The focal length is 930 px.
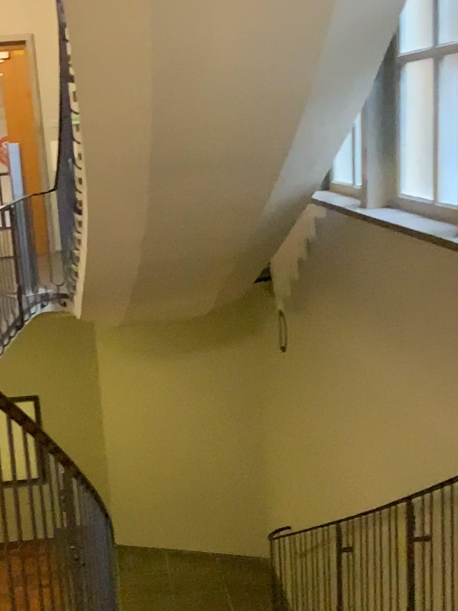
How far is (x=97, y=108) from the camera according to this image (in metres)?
4.55

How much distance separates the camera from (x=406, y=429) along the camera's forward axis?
5021 mm

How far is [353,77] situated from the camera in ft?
15.8

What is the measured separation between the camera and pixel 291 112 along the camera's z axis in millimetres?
4891

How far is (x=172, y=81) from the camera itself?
4.45 meters

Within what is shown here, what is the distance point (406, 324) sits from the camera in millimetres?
4955

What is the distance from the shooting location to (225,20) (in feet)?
13.3

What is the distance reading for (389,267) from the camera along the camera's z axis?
5064mm

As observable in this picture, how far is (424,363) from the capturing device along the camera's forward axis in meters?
4.83
